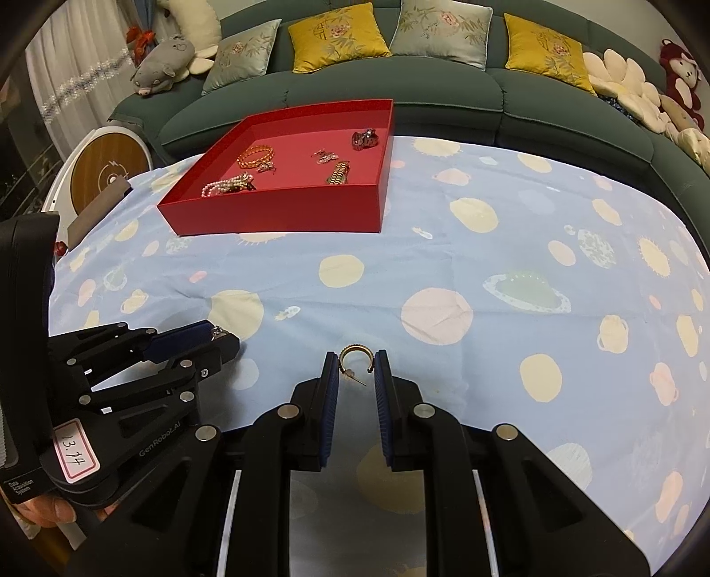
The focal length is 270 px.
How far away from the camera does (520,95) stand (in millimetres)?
565

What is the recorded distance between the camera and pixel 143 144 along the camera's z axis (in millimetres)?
864

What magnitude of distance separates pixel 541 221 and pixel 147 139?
4.963 feet

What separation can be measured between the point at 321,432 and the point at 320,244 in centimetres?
17.5

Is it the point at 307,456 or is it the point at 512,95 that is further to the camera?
the point at 512,95

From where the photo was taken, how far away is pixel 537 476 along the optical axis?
45 millimetres

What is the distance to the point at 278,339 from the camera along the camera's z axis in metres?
0.18

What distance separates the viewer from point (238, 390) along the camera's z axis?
0.527 feet

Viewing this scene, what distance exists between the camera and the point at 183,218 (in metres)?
0.24

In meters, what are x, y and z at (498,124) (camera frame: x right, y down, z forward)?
(0.449, -0.515, 0.660)

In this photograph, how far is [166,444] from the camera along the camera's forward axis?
0.07m

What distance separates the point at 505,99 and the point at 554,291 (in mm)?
770

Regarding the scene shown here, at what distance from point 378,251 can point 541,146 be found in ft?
2.82

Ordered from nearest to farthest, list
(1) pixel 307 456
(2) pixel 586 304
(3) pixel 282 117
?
(1) pixel 307 456 → (2) pixel 586 304 → (3) pixel 282 117

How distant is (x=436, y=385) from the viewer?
14.9 centimetres

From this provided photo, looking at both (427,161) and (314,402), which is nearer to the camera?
(314,402)

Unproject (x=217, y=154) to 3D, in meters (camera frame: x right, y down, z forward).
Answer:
(-0.192, -0.185, 0.313)
